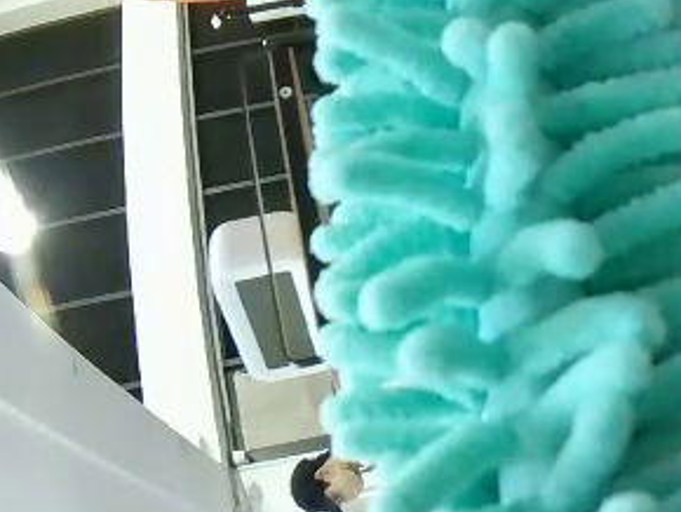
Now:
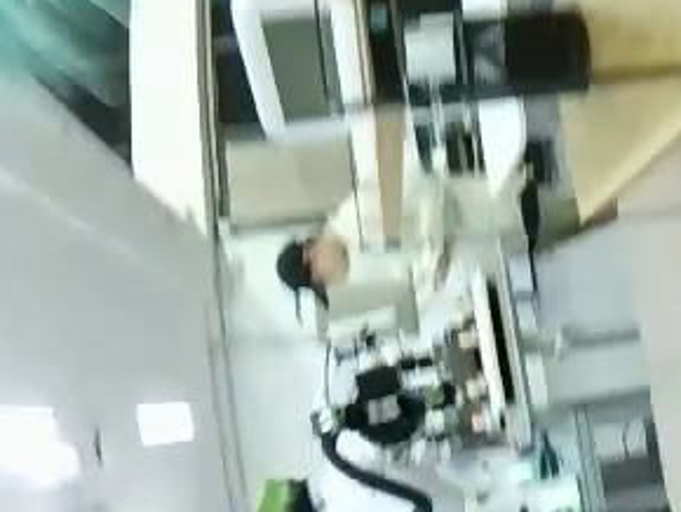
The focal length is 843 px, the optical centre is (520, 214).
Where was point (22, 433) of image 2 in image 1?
out of view
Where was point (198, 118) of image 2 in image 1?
[204, 355]
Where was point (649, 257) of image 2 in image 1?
hidden
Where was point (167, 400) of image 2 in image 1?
out of view
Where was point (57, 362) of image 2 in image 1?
out of view
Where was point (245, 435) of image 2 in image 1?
out of view
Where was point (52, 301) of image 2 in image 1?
out of view
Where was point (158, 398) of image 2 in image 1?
out of view
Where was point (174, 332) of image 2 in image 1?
out of view
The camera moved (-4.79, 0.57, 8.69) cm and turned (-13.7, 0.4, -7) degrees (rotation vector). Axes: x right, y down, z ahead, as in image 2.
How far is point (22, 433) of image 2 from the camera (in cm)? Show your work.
Match in image 1: out of view, so can't triangulate
Estimated depth ~ 260.6 cm
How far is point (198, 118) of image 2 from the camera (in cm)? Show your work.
Match in image 1: (204, 355)
Lens distortion: too large to triangulate
Estimated depth ~ 539.3 cm
